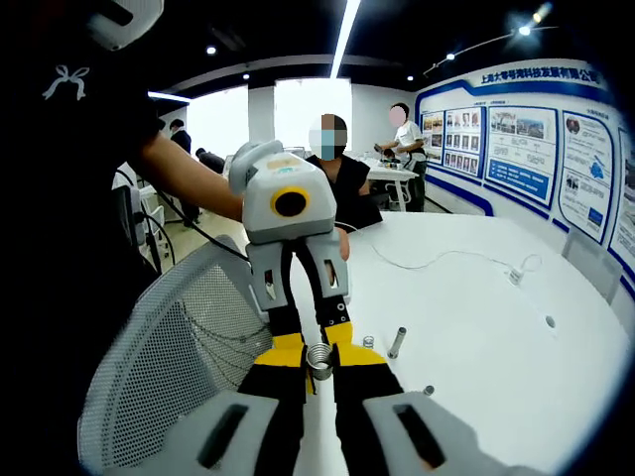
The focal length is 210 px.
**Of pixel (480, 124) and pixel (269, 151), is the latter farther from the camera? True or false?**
false

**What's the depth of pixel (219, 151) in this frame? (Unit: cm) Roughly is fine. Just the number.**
413

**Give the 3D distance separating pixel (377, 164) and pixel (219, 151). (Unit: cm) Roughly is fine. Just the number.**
366

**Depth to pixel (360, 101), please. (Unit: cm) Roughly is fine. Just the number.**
374

